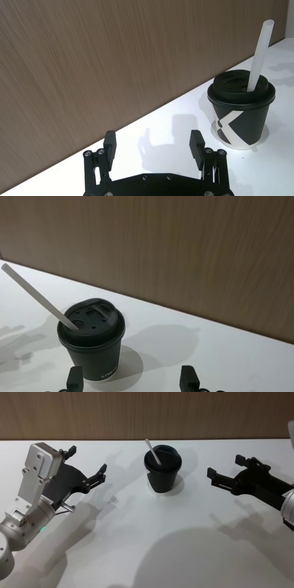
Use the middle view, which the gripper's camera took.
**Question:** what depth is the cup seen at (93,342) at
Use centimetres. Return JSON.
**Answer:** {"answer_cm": 28.2}

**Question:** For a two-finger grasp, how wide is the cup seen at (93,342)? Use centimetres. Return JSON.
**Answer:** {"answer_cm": 8.0}

